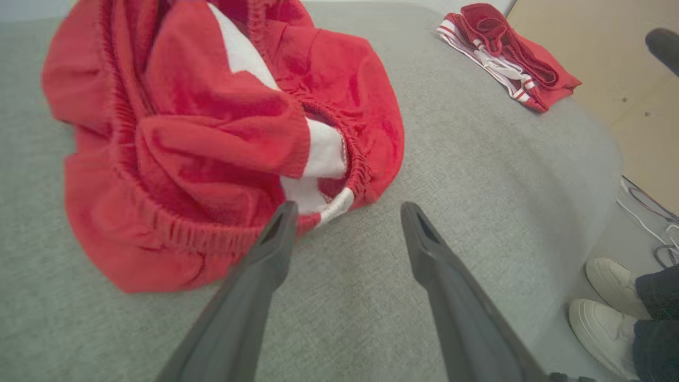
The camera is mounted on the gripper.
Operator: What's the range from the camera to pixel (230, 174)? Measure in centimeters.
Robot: 10.9
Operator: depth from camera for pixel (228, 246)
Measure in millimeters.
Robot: 103
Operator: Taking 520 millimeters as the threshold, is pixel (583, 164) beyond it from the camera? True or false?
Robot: false
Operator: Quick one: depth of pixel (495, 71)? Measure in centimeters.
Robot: 33.7
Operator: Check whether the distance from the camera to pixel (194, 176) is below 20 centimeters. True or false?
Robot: true
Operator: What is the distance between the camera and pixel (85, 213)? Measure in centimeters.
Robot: 10.2
